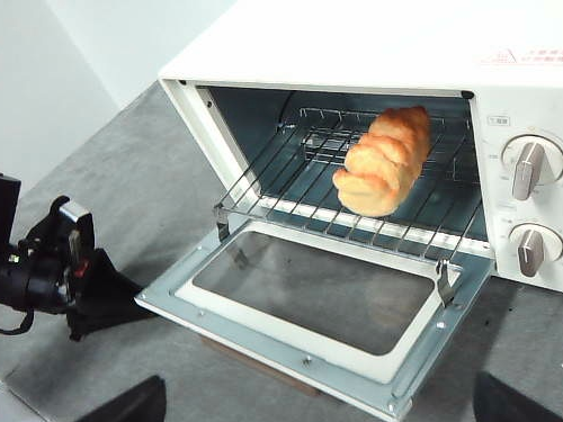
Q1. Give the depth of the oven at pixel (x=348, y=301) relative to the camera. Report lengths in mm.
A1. 482mm, roughly.

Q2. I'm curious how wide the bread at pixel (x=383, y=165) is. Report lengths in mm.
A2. About 56mm, judging by the image.

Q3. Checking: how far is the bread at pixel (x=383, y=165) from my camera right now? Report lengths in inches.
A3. Close to 15.7in.

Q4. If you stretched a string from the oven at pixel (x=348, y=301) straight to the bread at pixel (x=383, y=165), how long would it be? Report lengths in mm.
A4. Roughly 141mm.

